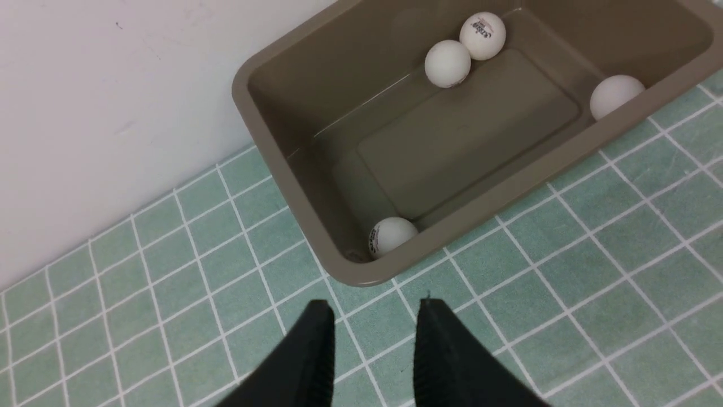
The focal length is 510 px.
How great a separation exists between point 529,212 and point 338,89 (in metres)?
0.200

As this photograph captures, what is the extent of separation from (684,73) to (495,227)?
0.160 meters

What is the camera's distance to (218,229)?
468 mm

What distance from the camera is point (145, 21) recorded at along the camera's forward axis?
14.51 inches

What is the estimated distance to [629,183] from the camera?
1.273ft

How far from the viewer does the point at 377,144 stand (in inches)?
18.24

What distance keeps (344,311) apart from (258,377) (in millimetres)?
323

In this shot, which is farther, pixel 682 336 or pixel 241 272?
pixel 241 272

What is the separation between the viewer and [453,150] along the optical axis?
44.0 cm

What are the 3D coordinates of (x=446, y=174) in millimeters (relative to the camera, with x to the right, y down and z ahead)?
(70, -30, 431)

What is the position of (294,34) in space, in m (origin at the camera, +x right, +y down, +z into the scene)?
(-0.056, -0.142, 0.413)

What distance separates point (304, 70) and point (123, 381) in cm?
29.9

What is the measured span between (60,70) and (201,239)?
17.6 cm

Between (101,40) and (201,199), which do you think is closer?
(101,40)

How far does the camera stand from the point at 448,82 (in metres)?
0.452

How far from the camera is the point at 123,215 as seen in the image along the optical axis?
0.505 metres

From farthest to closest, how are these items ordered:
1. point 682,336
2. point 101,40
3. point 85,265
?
point 85,265, point 101,40, point 682,336

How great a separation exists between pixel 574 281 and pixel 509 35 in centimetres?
24.1

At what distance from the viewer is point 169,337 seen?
1.415 ft

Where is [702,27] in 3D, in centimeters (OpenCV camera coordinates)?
(22.0, -11.8, 33.1)

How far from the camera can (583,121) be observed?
420mm

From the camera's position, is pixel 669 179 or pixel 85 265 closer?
pixel 669 179

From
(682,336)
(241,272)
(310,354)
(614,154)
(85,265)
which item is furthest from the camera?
(85,265)
